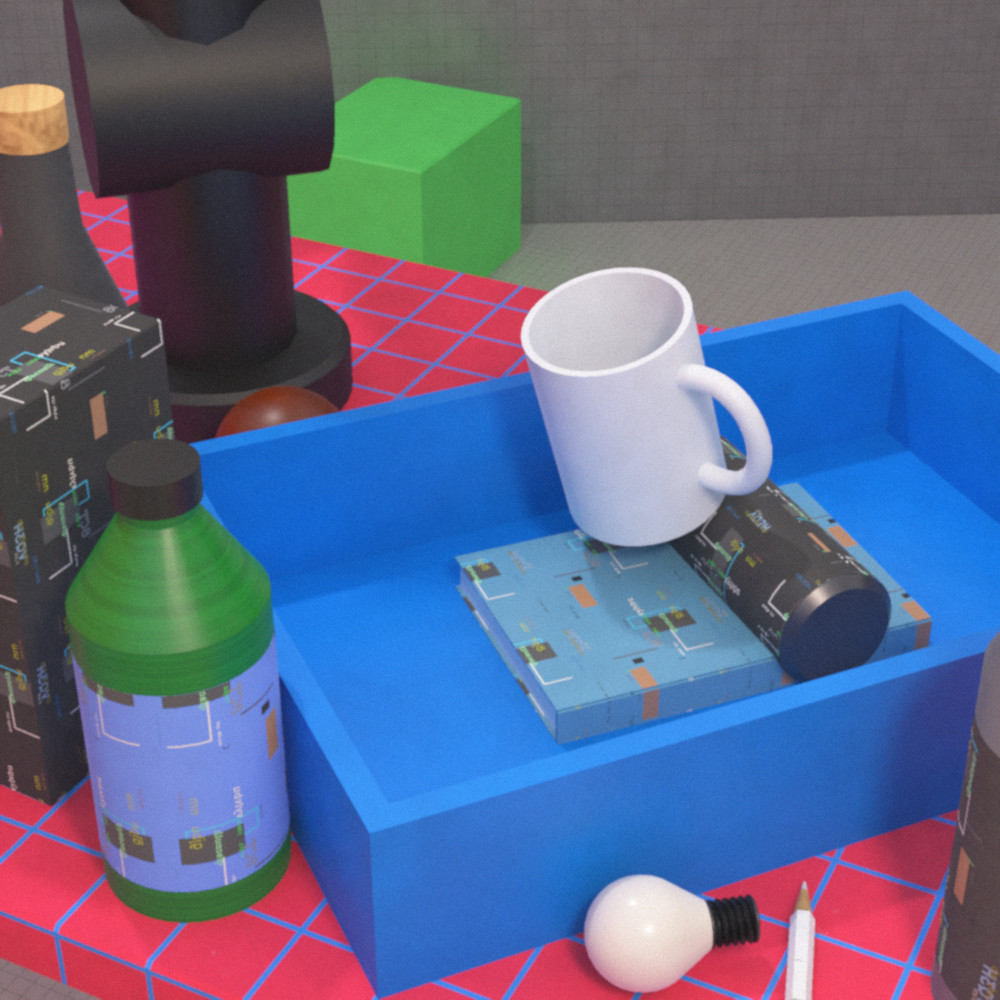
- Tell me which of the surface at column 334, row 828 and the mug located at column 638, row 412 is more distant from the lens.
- the mug located at column 638, row 412
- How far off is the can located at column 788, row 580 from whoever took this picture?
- 77.2 centimeters
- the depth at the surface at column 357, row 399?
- 100.2 centimeters
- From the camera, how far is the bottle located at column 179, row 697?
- 62.7 centimeters
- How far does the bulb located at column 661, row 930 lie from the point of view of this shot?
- 63.0 centimeters
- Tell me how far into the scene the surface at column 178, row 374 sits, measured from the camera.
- 95.2 centimeters
